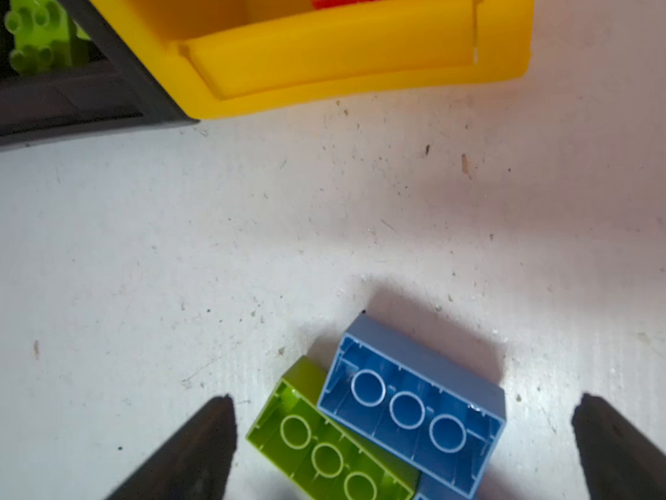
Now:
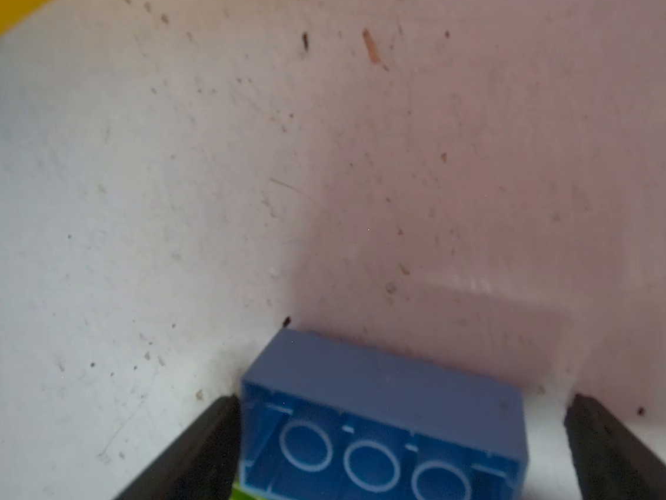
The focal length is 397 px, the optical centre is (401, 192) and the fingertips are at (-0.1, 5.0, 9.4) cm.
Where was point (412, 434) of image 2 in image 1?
[440, 392]
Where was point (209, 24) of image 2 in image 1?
[372, 123]
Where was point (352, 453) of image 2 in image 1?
[396, 399]
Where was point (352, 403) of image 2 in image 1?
[409, 364]
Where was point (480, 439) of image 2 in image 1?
[482, 404]
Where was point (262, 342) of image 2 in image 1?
[343, 322]
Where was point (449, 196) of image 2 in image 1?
[489, 260]
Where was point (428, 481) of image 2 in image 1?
[440, 428]
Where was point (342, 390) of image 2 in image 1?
[401, 359]
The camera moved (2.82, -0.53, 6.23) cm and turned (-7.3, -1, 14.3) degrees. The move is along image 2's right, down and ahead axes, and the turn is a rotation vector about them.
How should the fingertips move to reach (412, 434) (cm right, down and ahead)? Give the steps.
In image 1: (440, 392)
Lens distortion: small
Without the rotation = (440, 392) rotated by (7.3, 1, -14.3) degrees = (485, 317)
Parallax in y = 317 - 434 = -117 px
Pixels from centre = 317 - 192 = 125 px
Depth = (focal length × move down - pixels from centre × move ahead) / parallax = (397 × (-0.53) - 125 × 6.23) / (-117) = (-210.41 - 778.75) / (-117) = -989.16 / (-117) = 8.5 cm
Right of the camera ≈ 0.2 cm
Down from the camera ≈ 4.8 cm
Offset = (right, down, depth) - fingertips = (0.2, 4.8, 8.5) - (-0.1, 5.0, 9.4) = (0.3, -0.2, -0.9) cm
If I closed now, would that point be between the fingertips? yes
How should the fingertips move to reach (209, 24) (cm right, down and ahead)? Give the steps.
In image 1: (372, 123)
Lens distortion: small
Without the rotation = (372, 123) rotated by (7.3, 1, -14.3) degrees = (355, 79)
Parallax in x = 355 - 209 = 146 px
Pixels from centre = 355 - 401 = -46 px
Depth = (focal length × move right - pixels from centre × move ahead) / parallax = (397 × 2.82 - (-46) × 6.23) / 146 = (1119.54 - (-286.58)) / 146 = 1406.12 / 146 = 9.6 cm
Right of the camera ≈ -4.7 cm
Down from the camera ≈ -3.8 cm
Offset = (right, down, depth) - fingertips = (-4.7, -3.8, 9.6) - (-0.1, 5.0, 9.4) = (-4.6, -8.8, 0.2) cm
If I closed now, would that point be between the fingertips? no
